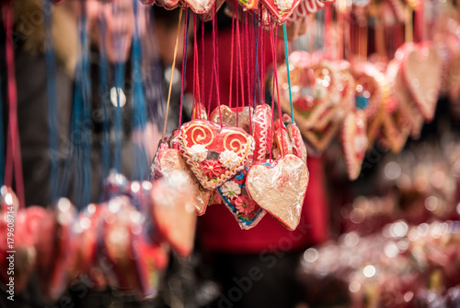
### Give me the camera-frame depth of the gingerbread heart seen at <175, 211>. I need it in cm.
95.6 cm

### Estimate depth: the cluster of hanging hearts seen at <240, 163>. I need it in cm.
97.3 cm

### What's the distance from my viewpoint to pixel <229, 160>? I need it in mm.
970 mm

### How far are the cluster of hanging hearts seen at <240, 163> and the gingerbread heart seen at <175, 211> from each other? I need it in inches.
3.9 in

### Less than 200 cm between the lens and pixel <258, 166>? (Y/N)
Y

